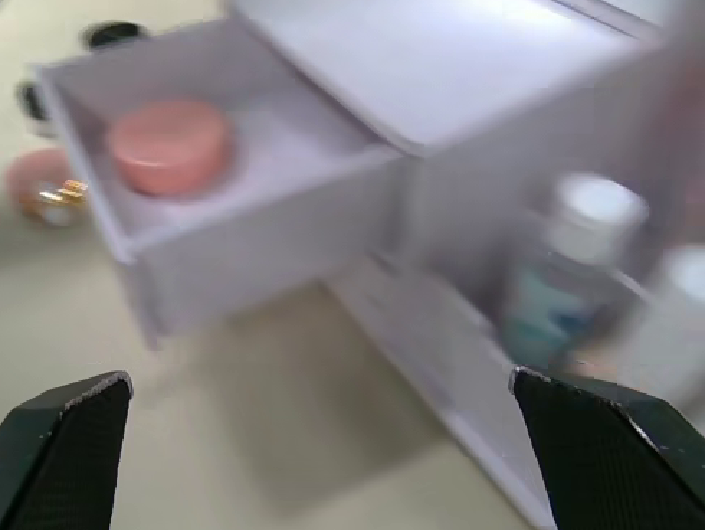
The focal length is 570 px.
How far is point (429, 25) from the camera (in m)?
0.235
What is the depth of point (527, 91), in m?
0.195
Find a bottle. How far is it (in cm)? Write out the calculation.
Position in the image: (564, 280)
Edge pixels: (527, 254), (613, 295)
Size in pixels = √((613 - 527)² + (295 - 254)²) = 95 px
Actual size ≈ 3.1 cm
Depth = focal length · actual size / size in pixels = 570 · 3.1 / 95 = 18.6 cm
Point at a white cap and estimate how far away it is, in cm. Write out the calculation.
Position in the image: (596, 212)
Edge pixels: (573, 258), (611, 181)
Size in pixels = √((611 - 573)² + (258 - 181)²) = 86 px
Actual size ≈ 2.6 cm
Depth = focal length · actual size / size in pixels = 570 · 2.6 / 86 = 17.2 cm
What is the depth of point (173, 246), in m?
0.178
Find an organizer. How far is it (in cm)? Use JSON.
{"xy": [402, 121], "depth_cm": 18.9}
